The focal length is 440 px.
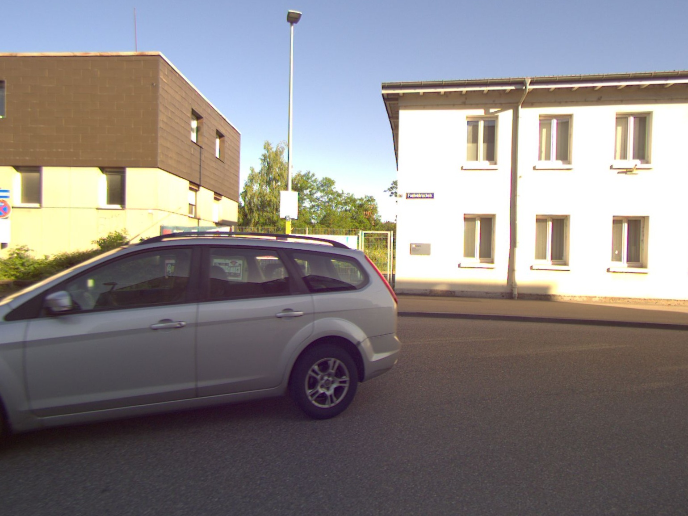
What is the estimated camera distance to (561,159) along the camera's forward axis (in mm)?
13910

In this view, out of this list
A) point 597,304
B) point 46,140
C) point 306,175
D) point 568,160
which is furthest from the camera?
point 306,175

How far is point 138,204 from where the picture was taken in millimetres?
14709

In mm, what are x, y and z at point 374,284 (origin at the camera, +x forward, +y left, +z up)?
(4078, -281, -241)

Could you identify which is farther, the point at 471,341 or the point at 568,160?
the point at 568,160

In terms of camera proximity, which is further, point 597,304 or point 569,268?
point 569,268

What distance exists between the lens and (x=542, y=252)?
1413 centimetres

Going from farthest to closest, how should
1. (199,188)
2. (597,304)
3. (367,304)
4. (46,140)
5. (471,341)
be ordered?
(199,188), (46,140), (597,304), (471,341), (367,304)

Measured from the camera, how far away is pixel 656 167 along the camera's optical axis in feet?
43.8

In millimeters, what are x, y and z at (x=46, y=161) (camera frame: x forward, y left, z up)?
(14778, 10059, 3151)

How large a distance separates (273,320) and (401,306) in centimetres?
126

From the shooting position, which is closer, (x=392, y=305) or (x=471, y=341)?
(x=392, y=305)

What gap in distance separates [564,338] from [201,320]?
22.0 ft

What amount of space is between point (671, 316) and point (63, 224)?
1779 centimetres

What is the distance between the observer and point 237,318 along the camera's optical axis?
342 cm

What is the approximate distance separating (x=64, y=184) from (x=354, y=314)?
1478 centimetres

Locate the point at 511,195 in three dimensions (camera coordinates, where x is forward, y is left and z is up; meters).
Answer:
(13.97, -5.28, 1.91)

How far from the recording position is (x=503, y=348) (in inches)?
269

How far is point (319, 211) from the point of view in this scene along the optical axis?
40.1m

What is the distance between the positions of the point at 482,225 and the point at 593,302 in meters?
3.93

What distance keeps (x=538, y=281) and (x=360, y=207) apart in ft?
118

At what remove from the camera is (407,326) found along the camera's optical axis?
13.5 ft

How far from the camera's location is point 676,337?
8.29m
